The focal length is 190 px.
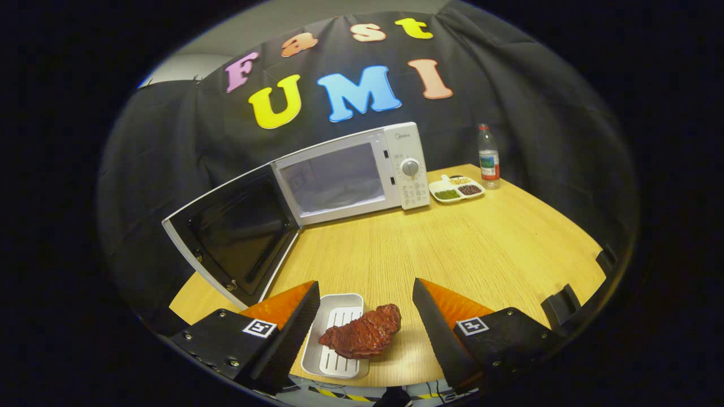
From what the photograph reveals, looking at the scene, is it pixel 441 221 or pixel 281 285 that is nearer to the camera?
pixel 281 285

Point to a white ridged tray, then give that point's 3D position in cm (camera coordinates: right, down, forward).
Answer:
(334, 323), at (-4.7, 18.5, 21.8)

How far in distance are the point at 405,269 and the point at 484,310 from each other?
22.4 centimetres

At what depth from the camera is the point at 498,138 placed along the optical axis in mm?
668

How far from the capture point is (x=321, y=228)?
52.0 cm

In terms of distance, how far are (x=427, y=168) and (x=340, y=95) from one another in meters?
0.589

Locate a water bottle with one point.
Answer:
[488, 157]

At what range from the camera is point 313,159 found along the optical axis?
49.8 cm

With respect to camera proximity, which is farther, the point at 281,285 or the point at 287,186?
the point at 287,186

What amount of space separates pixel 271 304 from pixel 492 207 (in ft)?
1.543

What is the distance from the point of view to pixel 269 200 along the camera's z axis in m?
0.414

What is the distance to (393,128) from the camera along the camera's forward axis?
0.362 m

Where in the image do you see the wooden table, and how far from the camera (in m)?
(487, 242), 0.286 m

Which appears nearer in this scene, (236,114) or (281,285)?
(281,285)

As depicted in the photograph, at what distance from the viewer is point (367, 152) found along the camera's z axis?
1.496 ft

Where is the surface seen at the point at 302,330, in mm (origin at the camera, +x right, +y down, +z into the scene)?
(-39, 83, 85)

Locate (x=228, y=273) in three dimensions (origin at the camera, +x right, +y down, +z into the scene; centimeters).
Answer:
(-22.3, 11.6, 22.2)

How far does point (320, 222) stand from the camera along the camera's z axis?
1.818 ft

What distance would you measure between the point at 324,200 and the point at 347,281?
36.0 cm

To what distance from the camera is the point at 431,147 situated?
0.794 metres

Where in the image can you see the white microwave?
(350, 174)
